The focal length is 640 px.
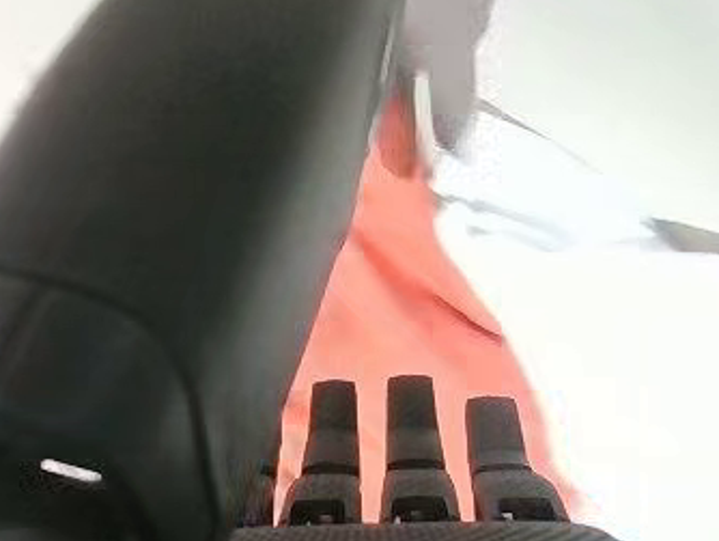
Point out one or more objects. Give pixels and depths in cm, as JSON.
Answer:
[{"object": "red cloth", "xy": [418, 324], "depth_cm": 31.7}]

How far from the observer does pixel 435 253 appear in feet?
1.013

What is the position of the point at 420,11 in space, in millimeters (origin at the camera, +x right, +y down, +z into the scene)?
(26, -112, 306)

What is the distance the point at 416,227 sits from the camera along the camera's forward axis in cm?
30.9

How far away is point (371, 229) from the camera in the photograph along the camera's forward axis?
31.2 cm

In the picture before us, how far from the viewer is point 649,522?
31.6 centimetres

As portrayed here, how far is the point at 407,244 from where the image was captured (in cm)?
31.0

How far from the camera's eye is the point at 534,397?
12.24 inches

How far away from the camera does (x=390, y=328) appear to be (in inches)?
13.05

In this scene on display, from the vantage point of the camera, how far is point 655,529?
31.6 cm
